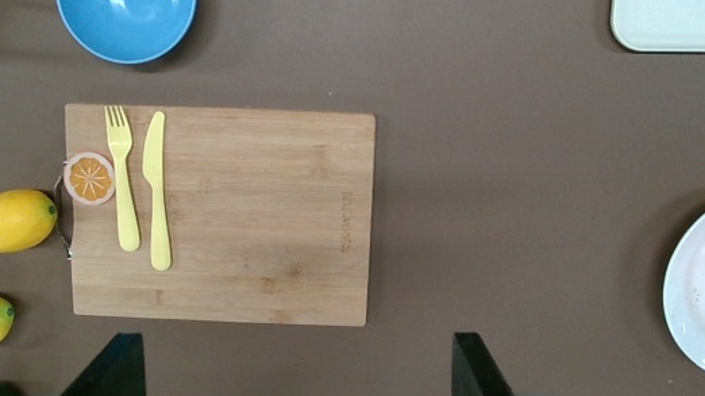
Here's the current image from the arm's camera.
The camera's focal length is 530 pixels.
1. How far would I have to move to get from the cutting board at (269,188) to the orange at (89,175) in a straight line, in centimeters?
About 19.1 cm.
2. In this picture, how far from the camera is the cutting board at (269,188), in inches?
About 22.1 in.
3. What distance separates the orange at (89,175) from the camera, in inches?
About 21.8 in.
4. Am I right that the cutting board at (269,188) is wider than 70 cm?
No.
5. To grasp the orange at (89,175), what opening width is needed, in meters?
About 0.054 m.
